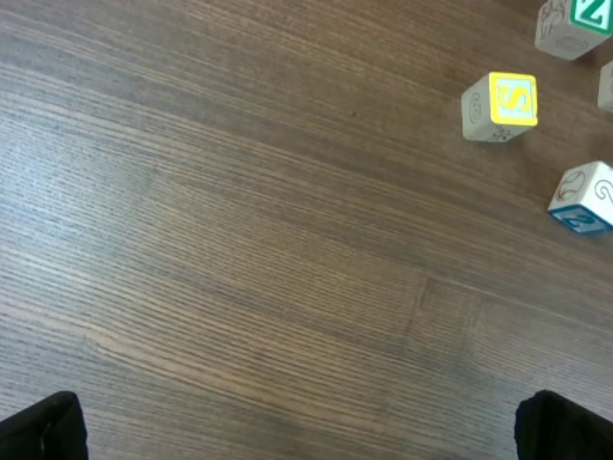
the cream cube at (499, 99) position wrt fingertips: right by 106 mm, up by 39 mm, forward by 195 mm
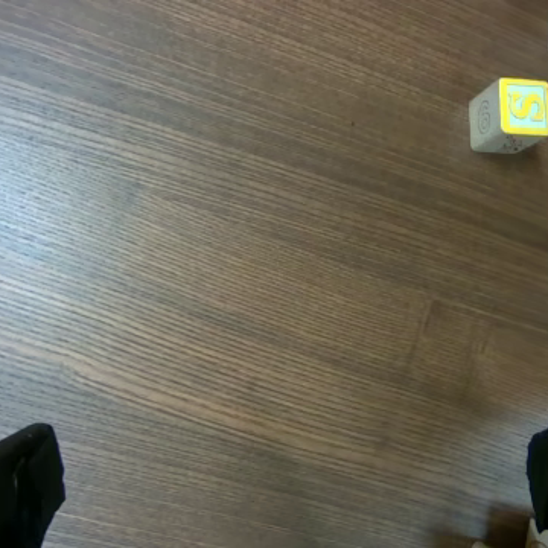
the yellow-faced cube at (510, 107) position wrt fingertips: right by 105 mm, up by 39 mm, forward by 194 mm
